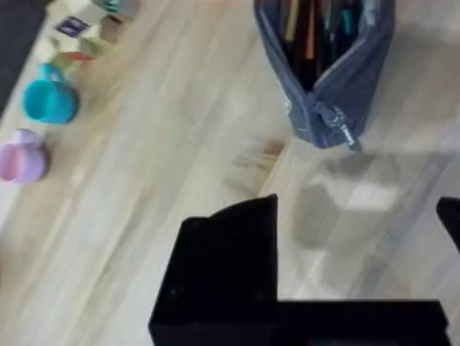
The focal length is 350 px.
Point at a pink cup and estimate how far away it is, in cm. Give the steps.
Position in the image: (20, 158)
Edge pixels: (21, 129), (21, 182)
Size in pixels = 182 - 129 = 53 px
True size ≈ 6.9 cm
Distance from the camera = focal length * true size / size in pixels = 350 * 6.9 / 53 = 45.6 cm
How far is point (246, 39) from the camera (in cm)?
41.2
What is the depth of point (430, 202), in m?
0.35
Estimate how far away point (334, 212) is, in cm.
37.4
